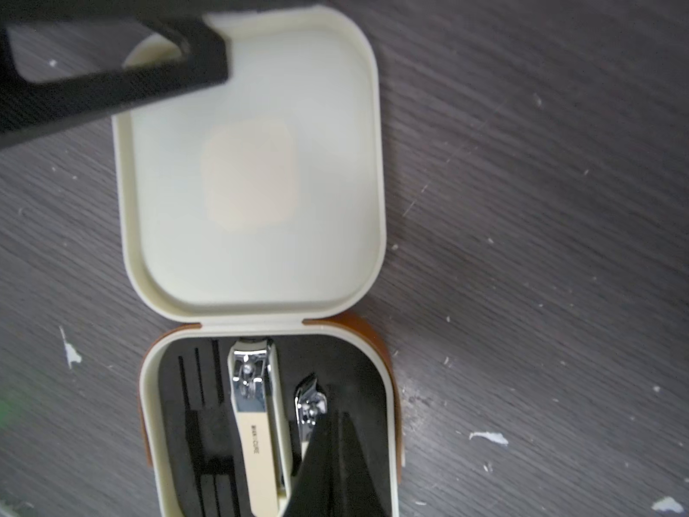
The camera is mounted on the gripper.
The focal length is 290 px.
- range to the open cream case at pixel 324,134: 0.11 m
- the smaller clipper at pixel 309,403 z distance from camera: 0.12 m
- closer to viewer the point at 583,408 vs the point at 34,361: the point at 583,408
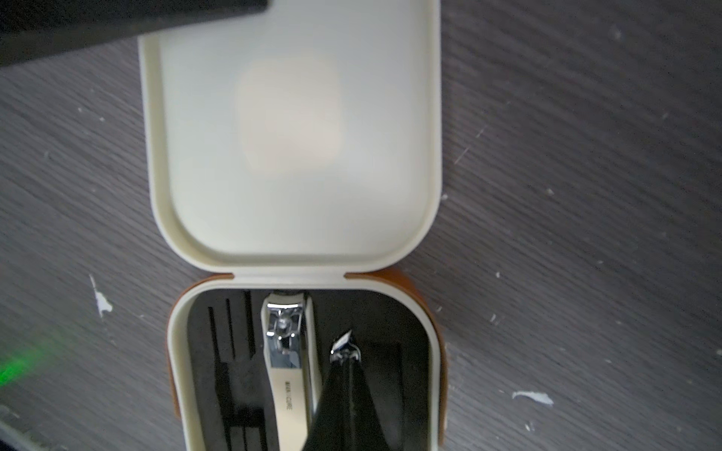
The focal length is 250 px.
- range to the point at 243,313: 0.10 m
- the open case at pixel 177,351 z distance from camera: 0.11 m
- closer to viewer the point at 205,406 vs the point at 316,434: the point at 316,434
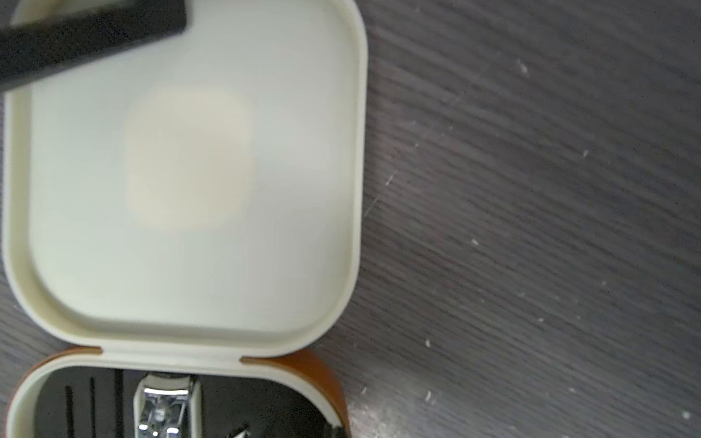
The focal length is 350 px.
- range to the point at 196,90: 0.10 m
- the point at 314,188 z distance from camera: 0.10 m
